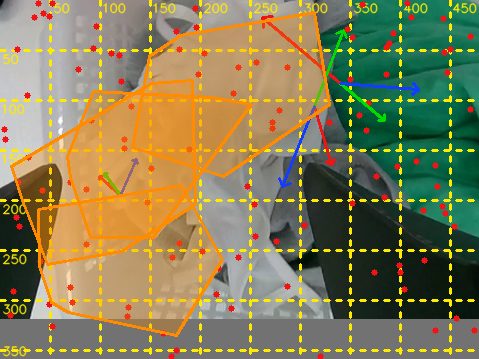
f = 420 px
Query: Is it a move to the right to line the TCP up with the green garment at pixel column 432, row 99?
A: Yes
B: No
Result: A
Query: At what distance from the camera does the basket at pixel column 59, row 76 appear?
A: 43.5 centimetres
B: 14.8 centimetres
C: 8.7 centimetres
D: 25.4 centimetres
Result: D
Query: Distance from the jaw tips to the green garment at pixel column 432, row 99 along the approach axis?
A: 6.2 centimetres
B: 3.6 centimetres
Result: A
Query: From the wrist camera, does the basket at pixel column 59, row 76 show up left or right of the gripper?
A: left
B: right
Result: A
